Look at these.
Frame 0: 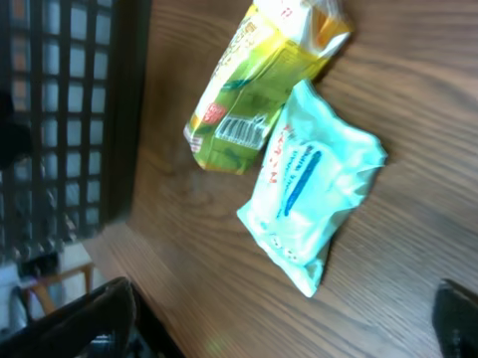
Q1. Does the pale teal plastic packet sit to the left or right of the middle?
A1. Right.

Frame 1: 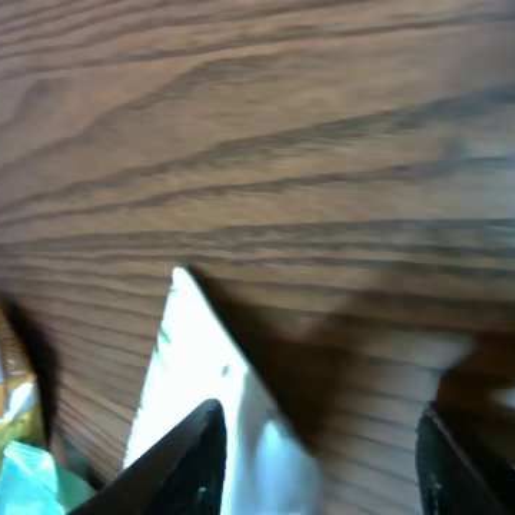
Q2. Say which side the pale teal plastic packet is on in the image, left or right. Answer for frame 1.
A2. Left.

